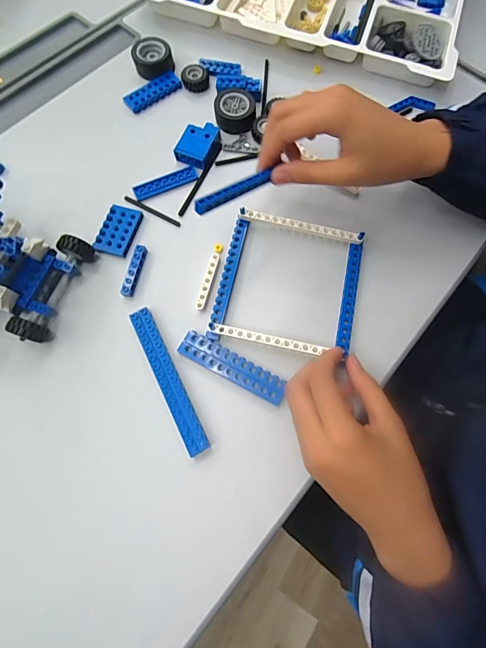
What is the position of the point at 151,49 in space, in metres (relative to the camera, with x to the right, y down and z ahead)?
(-0.098, -0.305, 0.401)

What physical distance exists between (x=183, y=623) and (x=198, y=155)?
380 millimetres

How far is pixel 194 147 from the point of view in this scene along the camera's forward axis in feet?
1.214

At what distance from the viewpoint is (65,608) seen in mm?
305

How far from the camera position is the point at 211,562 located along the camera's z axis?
0.982 ft

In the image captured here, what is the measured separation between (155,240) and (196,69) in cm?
20.3

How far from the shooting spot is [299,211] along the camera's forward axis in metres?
0.373

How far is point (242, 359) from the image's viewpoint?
32.5 centimetres

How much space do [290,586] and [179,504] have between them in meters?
0.678

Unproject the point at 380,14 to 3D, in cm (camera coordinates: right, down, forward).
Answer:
(16.5, -37.0, 40.0)

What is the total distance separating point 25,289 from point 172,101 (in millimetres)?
248

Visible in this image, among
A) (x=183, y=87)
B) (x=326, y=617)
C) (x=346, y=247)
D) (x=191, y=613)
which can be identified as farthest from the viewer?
(x=326, y=617)

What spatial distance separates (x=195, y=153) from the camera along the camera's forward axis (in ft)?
1.212

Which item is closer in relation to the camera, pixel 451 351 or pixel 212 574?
pixel 212 574

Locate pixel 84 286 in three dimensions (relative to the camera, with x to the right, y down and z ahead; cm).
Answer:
(-13.7, -3.8, 35.5)

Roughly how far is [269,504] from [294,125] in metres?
0.285

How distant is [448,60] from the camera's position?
0.366m

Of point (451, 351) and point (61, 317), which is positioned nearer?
point (61, 317)

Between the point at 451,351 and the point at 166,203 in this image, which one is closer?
the point at 166,203

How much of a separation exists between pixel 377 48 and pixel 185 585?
0.548 m

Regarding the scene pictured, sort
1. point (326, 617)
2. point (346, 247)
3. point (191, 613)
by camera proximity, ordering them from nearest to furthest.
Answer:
point (191, 613), point (346, 247), point (326, 617)

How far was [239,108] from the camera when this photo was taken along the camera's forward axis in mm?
378

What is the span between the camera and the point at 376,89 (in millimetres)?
404
